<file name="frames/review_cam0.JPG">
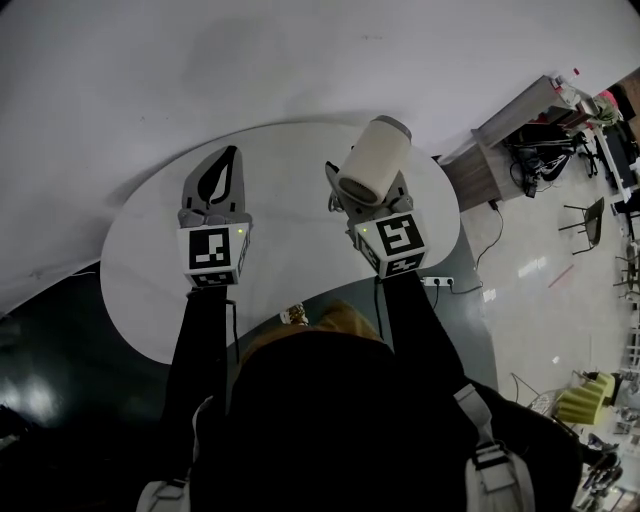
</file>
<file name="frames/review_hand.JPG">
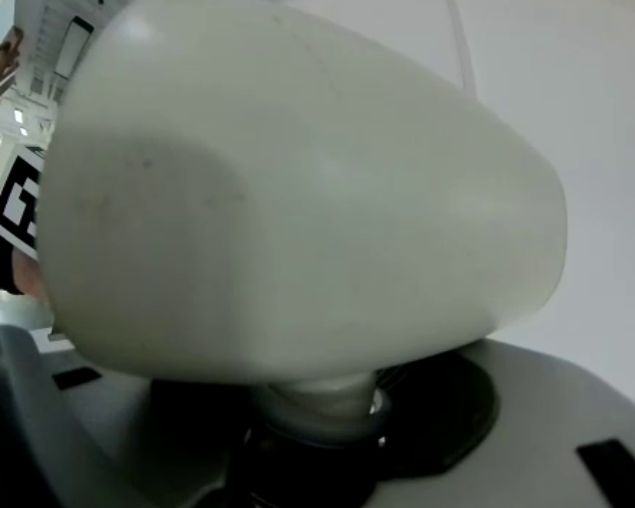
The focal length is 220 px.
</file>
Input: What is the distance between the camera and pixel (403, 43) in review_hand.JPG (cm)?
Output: 35.8
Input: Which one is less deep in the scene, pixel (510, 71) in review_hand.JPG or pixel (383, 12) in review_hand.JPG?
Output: pixel (510, 71) in review_hand.JPG
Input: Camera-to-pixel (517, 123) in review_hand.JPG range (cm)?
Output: 28.4
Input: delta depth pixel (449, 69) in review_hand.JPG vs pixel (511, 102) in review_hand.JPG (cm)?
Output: 4.4
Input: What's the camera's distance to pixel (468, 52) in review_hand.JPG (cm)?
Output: 30.0
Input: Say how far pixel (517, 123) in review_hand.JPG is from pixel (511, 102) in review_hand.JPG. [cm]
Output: 5.0
